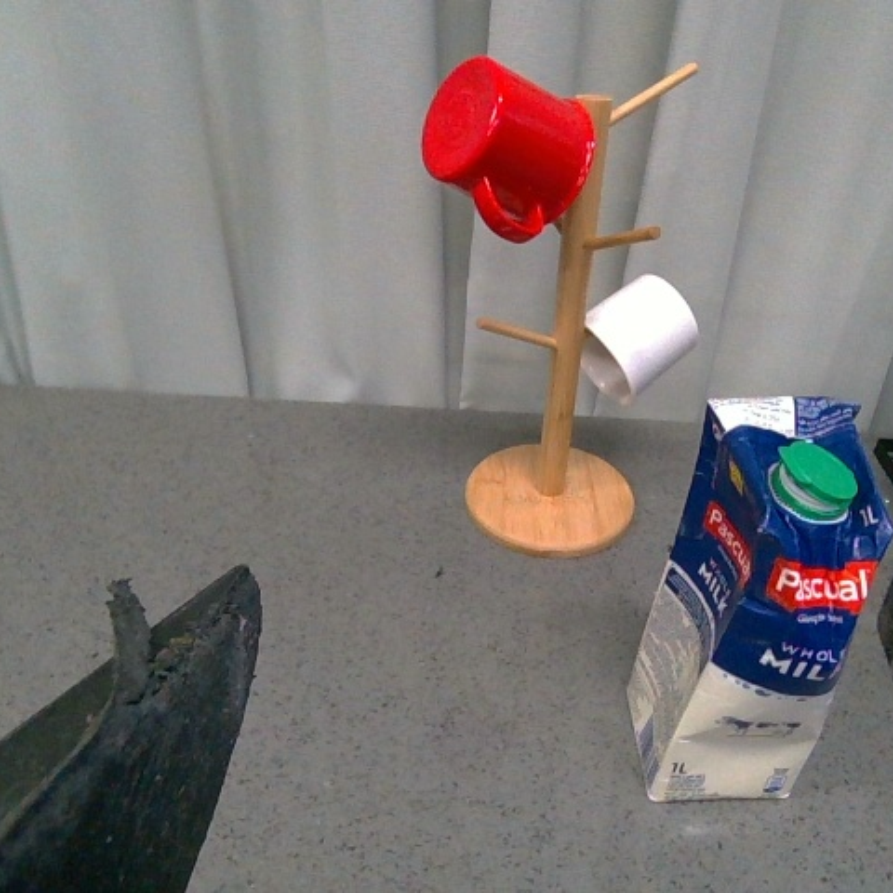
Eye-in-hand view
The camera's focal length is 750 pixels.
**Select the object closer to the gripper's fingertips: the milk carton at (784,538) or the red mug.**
The milk carton

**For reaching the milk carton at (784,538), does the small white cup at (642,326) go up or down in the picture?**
Down

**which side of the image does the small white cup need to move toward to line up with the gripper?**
Left

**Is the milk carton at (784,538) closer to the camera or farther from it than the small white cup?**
Closer

